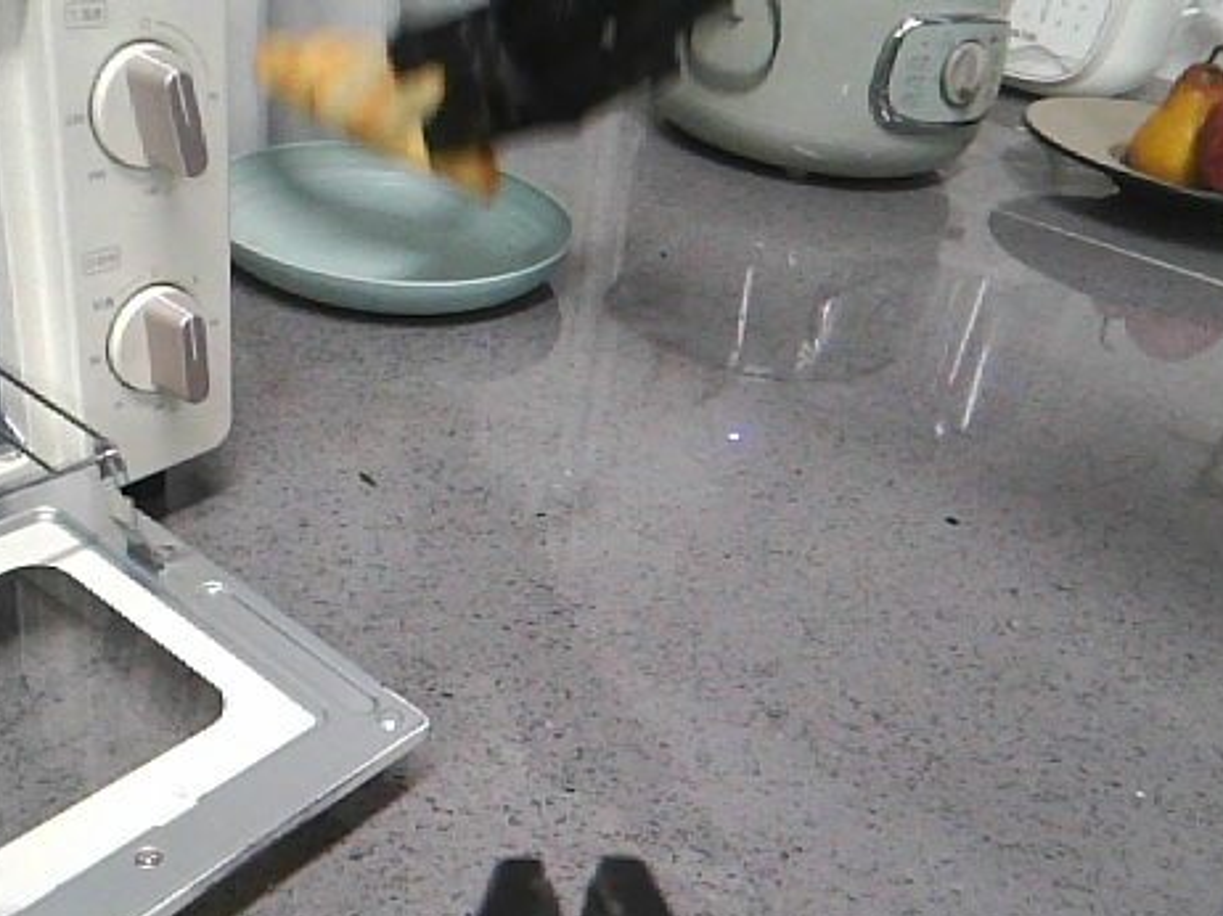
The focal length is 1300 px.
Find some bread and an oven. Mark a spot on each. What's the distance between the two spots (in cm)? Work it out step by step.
Bread: pixel (337, 78), depth: about 55.8 cm
Oven: pixel (19, 721), depth: about 39.0 cm
Offset across the image: about 26.4 cm
Depth offset = 55.8 - 39.0 = 16.8 cm
Straight-line distance = sqrt(offset across the image^2 + depth offset^2) = sqrt(26.4^2 + 16.8^2) = 31.3 cm
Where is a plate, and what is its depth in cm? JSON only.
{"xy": [342, 226], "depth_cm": 71.1}
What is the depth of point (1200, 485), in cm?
59.6
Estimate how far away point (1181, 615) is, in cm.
51.0
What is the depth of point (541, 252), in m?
0.695
